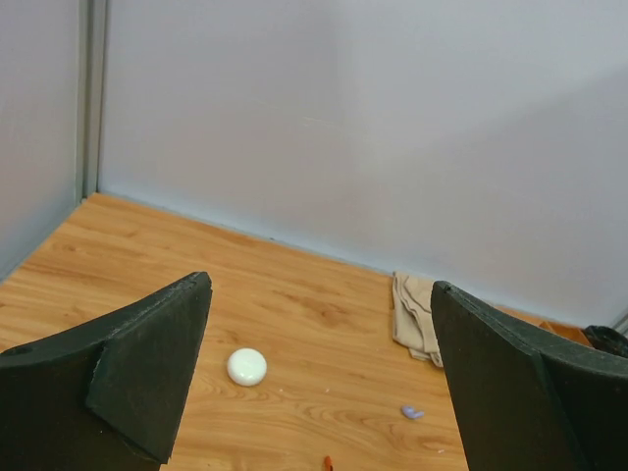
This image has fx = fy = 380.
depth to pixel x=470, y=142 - 0.662 m.
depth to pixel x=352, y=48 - 0.575 m.
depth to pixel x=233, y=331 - 0.532 m.
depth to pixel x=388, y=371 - 0.572 m.
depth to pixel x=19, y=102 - 0.451 m.
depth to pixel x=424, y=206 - 0.732 m.
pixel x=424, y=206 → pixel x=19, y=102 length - 0.632 m.
